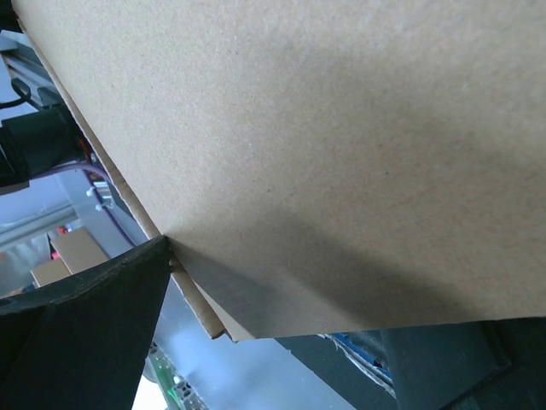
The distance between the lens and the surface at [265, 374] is thirty centimetres.
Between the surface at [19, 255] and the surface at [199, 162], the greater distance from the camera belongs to the surface at [19, 255].
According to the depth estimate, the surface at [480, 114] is five centimetres from the camera.
